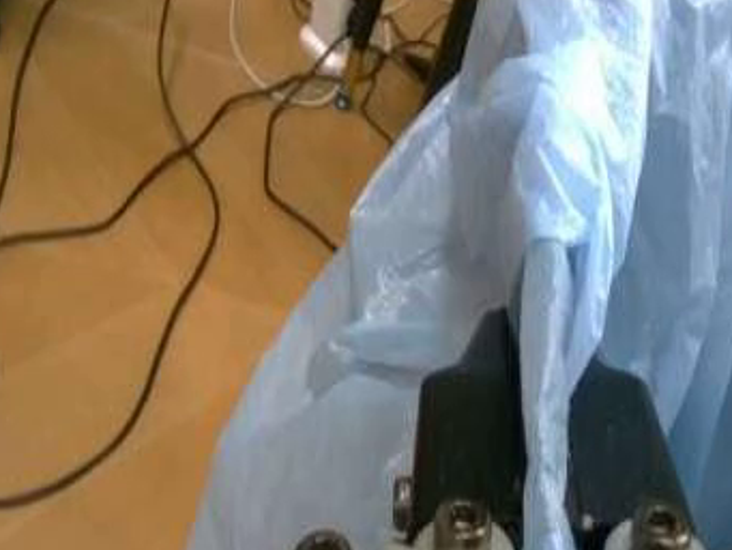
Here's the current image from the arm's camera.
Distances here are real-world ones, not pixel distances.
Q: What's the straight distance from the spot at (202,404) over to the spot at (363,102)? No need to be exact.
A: Roughly 22 in.
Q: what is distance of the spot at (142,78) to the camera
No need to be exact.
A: Roughly 46 in.
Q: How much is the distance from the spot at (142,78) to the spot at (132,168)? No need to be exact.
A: Roughly 6 in.
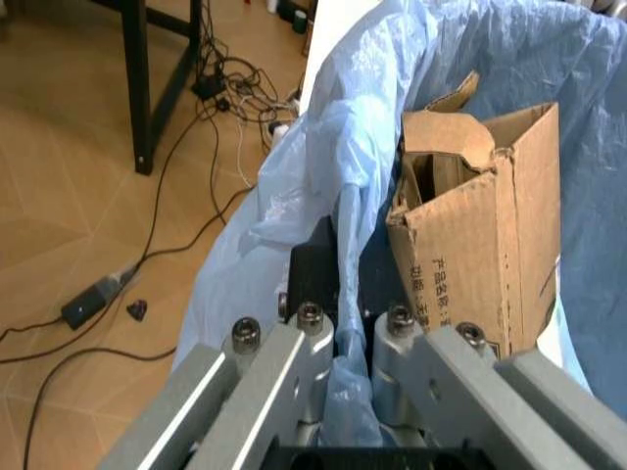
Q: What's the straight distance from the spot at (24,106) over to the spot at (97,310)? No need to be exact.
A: Roughly 31 in.
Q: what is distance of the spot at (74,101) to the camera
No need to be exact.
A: Roughly 51 in.
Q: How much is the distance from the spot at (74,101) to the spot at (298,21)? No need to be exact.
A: Roughly 57 in.
